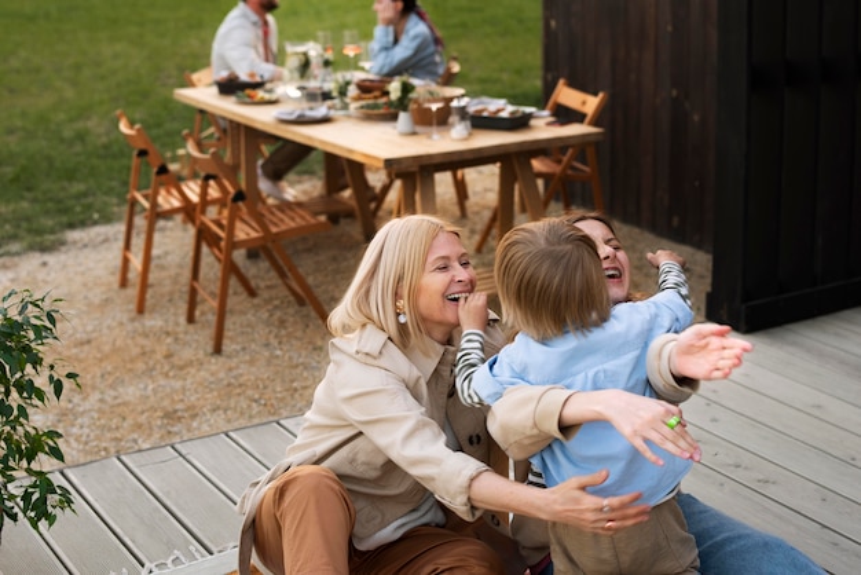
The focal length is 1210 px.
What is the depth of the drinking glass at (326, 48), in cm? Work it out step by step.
Edges: (323, 30), (327, 67)
Actual size: about 21.8 cm
Size in the image = sqrt((327 - 323)^2 + (67 - 30)^2) = 37 px
Distance = focal length * actual size / size in the image = 1210 * 21.8 / 37 = 712.9 cm
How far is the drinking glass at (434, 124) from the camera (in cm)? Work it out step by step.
Edges: (434, 102), (436, 140)
Actual size: about 17.7 cm
Size in the image = sqrt((436 - 434)^2 + (140 - 102)^2) = 38 px
Distance = focal length * actual size / size in the image = 1210 * 17.7 / 38 = 563.6 cm
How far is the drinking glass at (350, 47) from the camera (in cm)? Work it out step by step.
Edges: (352, 29), (352, 70)
Actual size: about 23.0 cm
Size in the image = 70 - 29 = 41 px
Distance = focal length * actual size / size in the image = 1210 * 23.0 / 41 = 678.8 cm
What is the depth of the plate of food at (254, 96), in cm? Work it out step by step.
Edges: (235, 96), (278, 96)
Actual size: about 24.3 cm
Size in the image = 278 - 235 = 43 px
Distance = focal length * actual size / size in the image = 1210 * 24.3 / 43 = 683.8 cm
